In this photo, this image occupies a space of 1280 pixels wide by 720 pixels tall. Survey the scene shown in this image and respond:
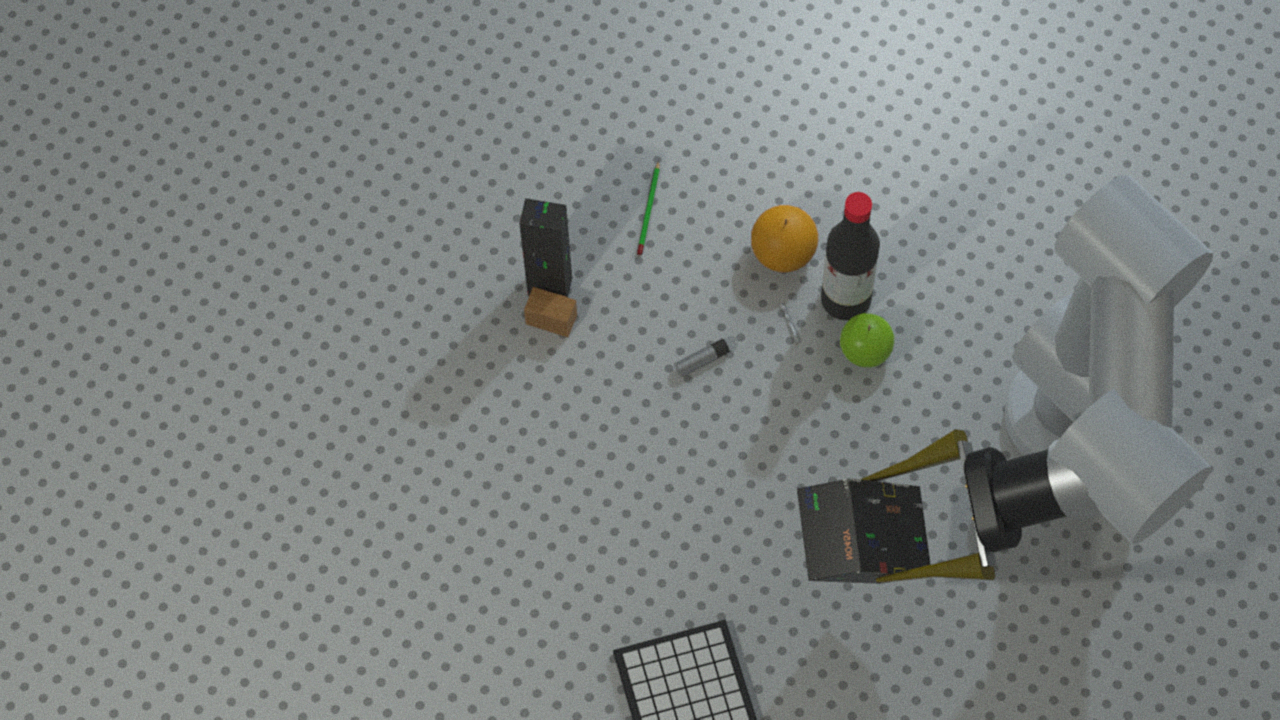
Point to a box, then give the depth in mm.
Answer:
[862, 530], 2649 mm

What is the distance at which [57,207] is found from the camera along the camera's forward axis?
3.105 meters

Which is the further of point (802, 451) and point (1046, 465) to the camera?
point (802, 451)

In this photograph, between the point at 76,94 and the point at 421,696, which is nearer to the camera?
the point at 421,696

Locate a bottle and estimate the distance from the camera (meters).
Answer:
[850, 261], 2.897 meters

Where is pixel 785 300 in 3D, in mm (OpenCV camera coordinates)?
(171, -70, 3039)

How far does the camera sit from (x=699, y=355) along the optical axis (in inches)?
117.71

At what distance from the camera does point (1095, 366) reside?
2581 mm

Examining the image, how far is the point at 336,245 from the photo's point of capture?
3.078m

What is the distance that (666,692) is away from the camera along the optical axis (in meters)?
2.822

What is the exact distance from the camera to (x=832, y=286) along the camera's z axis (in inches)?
116.72

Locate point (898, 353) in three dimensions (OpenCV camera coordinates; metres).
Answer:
(0.301, -0.008, 3.008)

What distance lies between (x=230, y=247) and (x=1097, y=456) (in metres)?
1.110

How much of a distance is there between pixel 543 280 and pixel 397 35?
1.365 ft

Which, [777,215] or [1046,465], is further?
[777,215]

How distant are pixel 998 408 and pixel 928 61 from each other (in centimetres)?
47.2

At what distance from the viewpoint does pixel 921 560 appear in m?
2.751

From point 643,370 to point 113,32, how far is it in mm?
808

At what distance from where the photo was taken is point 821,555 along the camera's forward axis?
2.656 metres
